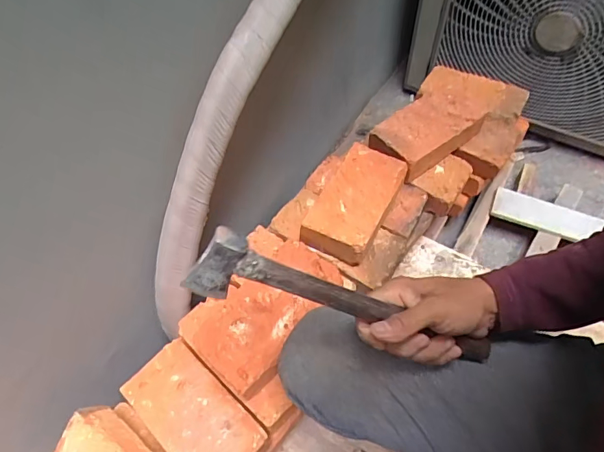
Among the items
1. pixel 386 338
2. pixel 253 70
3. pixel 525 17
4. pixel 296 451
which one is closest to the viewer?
pixel 386 338

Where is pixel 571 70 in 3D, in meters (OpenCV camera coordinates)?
(0.553, -0.320, 0.956)

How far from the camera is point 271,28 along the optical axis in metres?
0.546

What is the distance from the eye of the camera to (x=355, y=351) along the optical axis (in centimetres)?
46.9

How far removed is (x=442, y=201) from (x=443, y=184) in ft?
0.101

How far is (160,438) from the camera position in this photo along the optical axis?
56.2 cm

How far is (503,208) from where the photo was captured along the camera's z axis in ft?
3.026

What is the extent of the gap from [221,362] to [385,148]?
440 mm

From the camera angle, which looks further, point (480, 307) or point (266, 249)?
point (266, 249)

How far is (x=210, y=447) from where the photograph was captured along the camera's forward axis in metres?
0.550

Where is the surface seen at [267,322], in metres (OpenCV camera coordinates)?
(-0.044, 0.122, 0.580)

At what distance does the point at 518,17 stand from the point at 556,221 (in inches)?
16.90

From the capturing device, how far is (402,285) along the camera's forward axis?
42.5 centimetres

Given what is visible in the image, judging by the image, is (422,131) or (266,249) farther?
(422,131)

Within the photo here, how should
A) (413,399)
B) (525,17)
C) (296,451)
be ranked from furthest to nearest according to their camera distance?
(525,17) → (296,451) → (413,399)

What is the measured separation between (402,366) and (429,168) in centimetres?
44.5

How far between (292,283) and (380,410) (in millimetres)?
165

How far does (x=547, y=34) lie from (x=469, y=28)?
0.174 metres

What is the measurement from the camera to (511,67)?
1.117 m

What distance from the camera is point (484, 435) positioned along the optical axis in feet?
1.387

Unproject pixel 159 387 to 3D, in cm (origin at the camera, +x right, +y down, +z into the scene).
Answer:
(-18.7, 21.2, 59.5)

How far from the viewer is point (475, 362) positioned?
44.1cm
